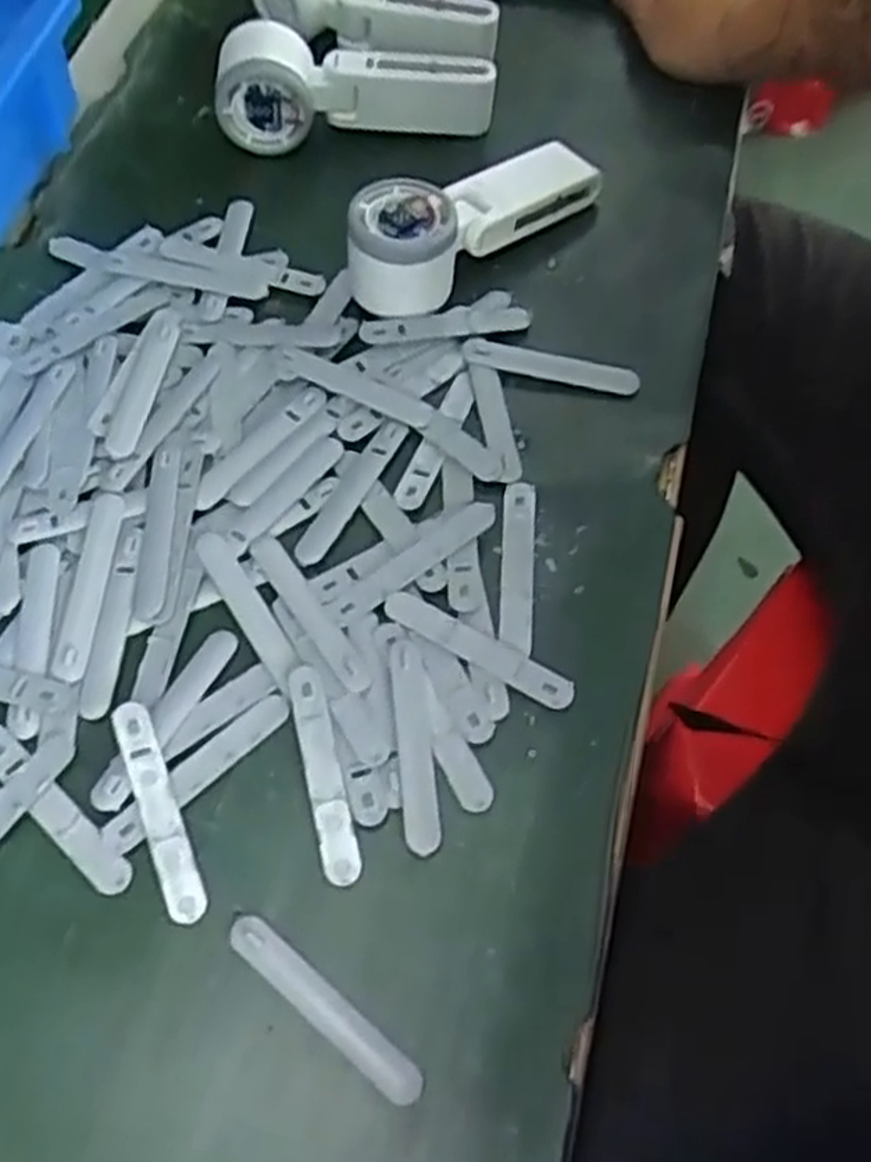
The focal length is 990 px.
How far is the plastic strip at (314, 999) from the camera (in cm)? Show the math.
Edge pixels: (234, 920), (418, 1099)
Real size: about 9.9 cm
Apparent size = sqrt((418 - 234)^2 + (1099 - 920)^2) = 257 px
Distance = focal length * real size / apparent size = 990 * 9.9 / 257 = 38.1 cm
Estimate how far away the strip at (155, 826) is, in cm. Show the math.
Edge pixels: (125, 703), (193, 925)
Real size: about 9.8 cm
Apparent size = sqrt((193 - 125)^2 + (925 - 703)^2) = 232 px
Distance = focal length * real size / apparent size = 990 * 9.8 / 232 = 41.8 cm
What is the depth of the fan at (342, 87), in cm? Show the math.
Edge pixels: (215, 76), (489, 128)
Real size: about 17.2 cm
Apparent size = sqrt((489 - 215)^2 + (128 - 76)^2) = 279 px
Distance = focal length * real size / apparent size = 990 * 17.2 / 279 = 61.0 cm
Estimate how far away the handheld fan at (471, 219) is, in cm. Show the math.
Edge pixels: (347, 254), (597, 197)
Real size: about 14.4 cm
Apparent size = sqrt((597 - 347)^2 + (254 - 197)^2) = 256 px
Distance = focal length * real size / apparent size = 990 * 14.4 / 256 = 55.7 cm
